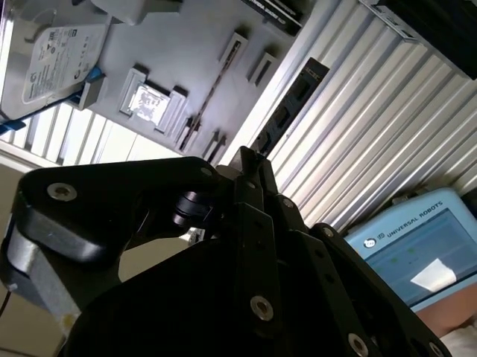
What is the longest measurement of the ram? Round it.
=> 5 cm
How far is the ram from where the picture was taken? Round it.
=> 14 cm
